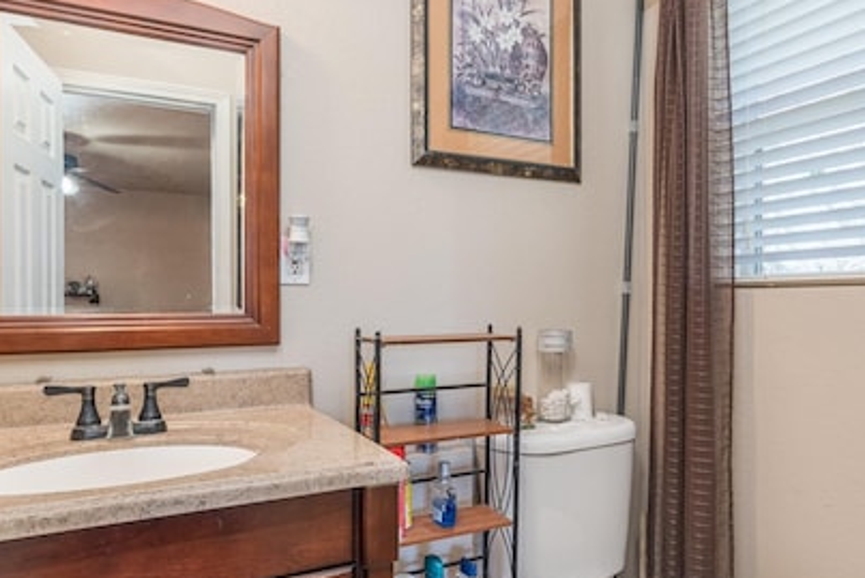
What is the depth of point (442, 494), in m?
1.405
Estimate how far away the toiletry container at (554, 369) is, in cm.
167.8
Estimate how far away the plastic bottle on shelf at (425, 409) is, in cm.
148.0
